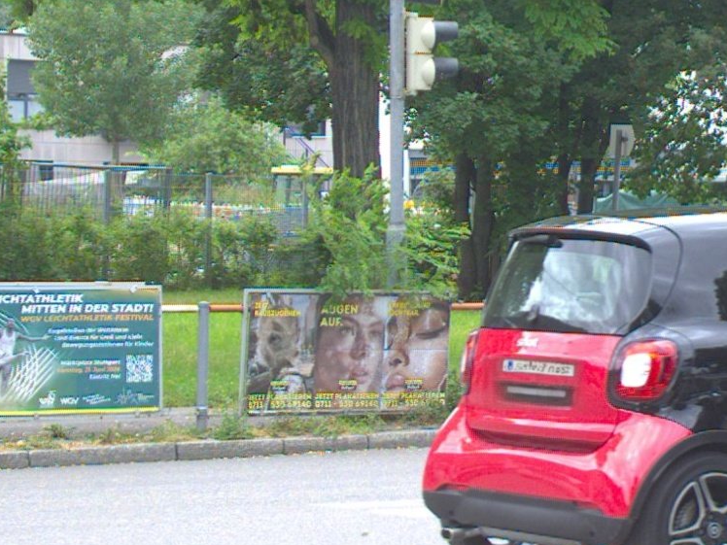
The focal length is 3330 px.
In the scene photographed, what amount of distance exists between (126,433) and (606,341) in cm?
1126

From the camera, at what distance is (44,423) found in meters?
24.7

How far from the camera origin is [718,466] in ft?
41.4

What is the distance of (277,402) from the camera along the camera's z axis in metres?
24.1

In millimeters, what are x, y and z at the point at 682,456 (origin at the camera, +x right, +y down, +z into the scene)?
(1205, 691, 12557)

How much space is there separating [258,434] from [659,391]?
11.4 meters

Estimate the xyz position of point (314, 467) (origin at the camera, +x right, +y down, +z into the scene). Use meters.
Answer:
(-0.33, 1.28, 22.12)

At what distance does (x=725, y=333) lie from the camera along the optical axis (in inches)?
498

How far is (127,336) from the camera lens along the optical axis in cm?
2362

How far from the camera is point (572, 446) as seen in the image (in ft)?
40.7

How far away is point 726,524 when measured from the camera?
41.4ft

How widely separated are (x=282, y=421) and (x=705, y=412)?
465 inches

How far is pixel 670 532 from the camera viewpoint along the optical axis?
12.6m

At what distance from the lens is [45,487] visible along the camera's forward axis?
20.1m

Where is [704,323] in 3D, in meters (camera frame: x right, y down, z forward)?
(1.30, 0.19, 12.64)
